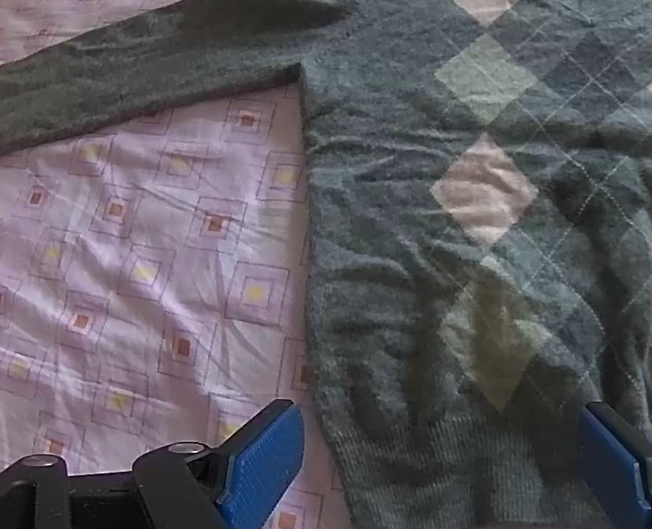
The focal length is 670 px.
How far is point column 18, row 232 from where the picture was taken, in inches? 18.2 inches
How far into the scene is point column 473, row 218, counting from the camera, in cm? 39.4 centimetres
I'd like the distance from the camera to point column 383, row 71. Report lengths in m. 0.459 metres
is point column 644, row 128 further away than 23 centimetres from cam yes
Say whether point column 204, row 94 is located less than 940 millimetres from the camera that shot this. yes
